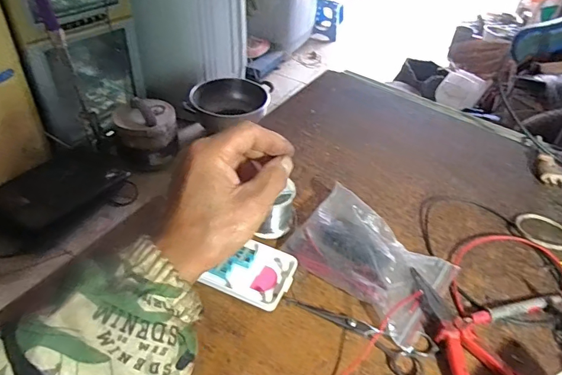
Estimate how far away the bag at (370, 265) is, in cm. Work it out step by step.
Edge pixels: (290, 236), (422, 332)
True size: about 16.5 cm
Apparent size = sqrt((422 - 290)^2 + (332 - 236)^2) = 163 px
Focal length: about 430 px
Distance = focal length * true size / apparent size = 430 * 16.5 / 163 = 43.5 cm
